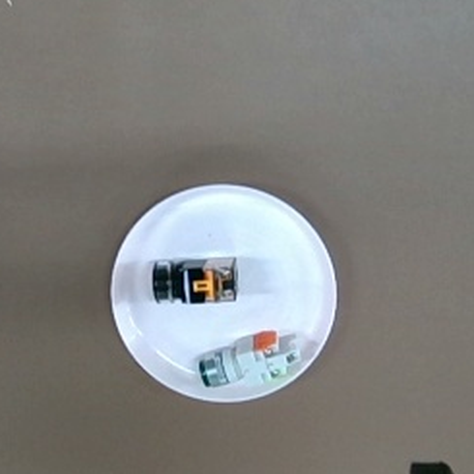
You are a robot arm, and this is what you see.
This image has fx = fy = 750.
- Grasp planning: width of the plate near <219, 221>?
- Roughly 18.6 centimetres
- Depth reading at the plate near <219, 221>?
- Roughly 61.7 centimetres
